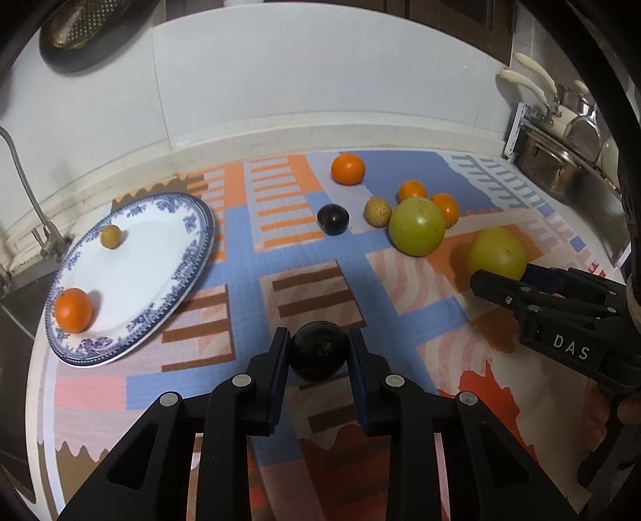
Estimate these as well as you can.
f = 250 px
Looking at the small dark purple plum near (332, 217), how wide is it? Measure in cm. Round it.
3cm
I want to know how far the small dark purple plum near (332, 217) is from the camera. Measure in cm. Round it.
20cm
